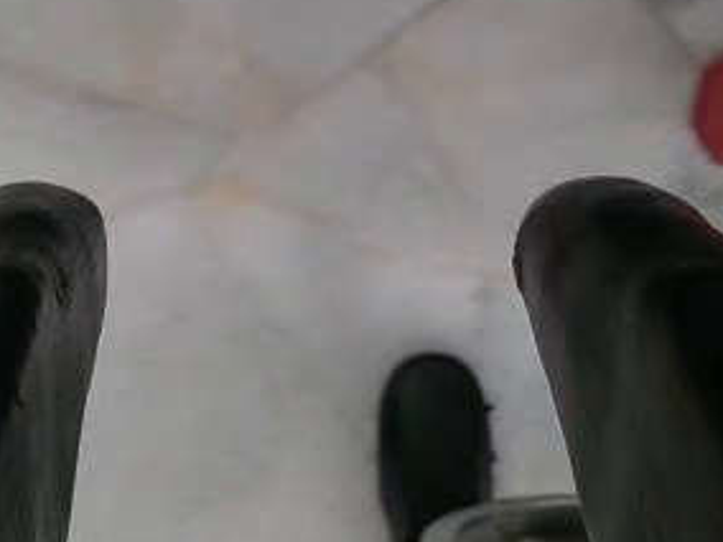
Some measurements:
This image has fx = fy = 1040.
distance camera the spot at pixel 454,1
Roughly 671mm
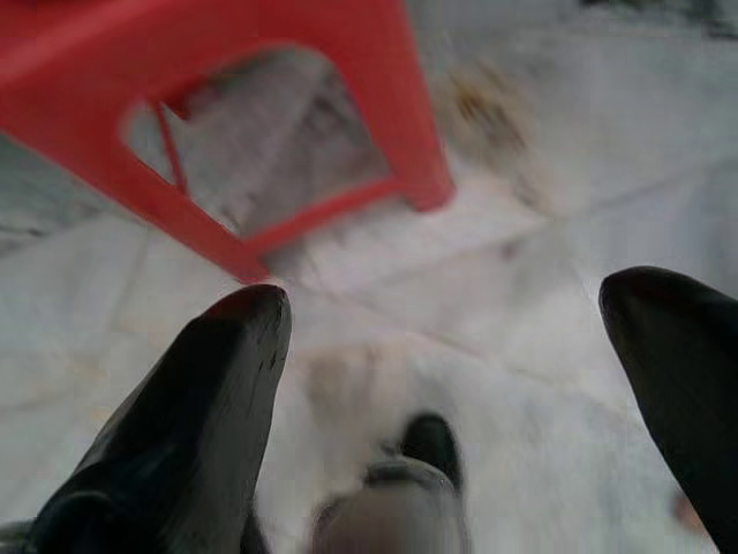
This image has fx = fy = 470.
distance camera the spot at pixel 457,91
Roughly 681mm
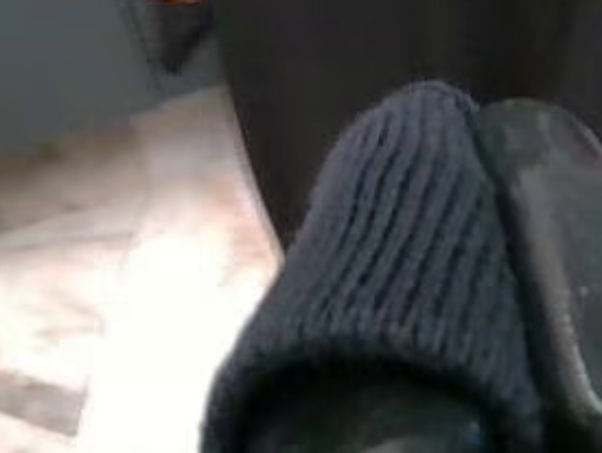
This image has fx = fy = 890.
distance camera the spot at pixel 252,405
Roughly 87mm
